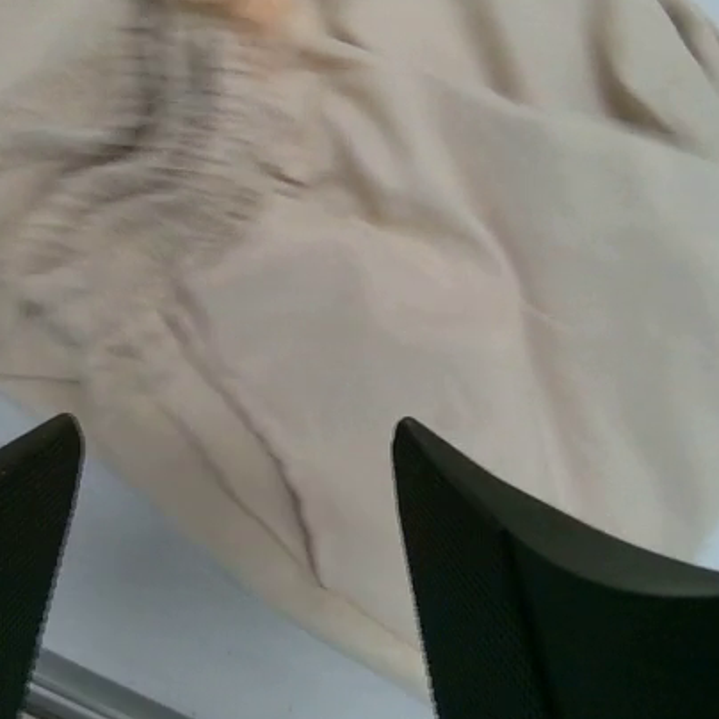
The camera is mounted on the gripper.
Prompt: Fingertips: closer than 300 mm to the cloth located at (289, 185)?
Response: Yep.

